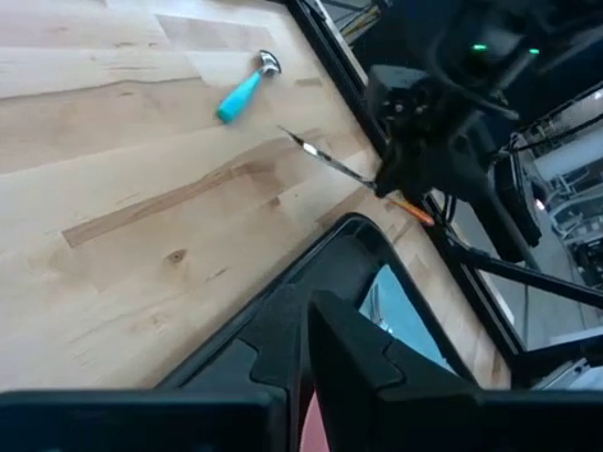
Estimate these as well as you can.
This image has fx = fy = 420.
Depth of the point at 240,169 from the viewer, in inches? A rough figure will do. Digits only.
16

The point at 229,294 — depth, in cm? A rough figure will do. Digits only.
32

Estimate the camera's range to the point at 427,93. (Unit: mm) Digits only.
383

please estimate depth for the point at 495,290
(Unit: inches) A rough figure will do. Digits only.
30

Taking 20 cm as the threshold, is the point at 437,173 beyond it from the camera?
Yes

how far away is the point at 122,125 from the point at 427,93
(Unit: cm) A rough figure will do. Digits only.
26

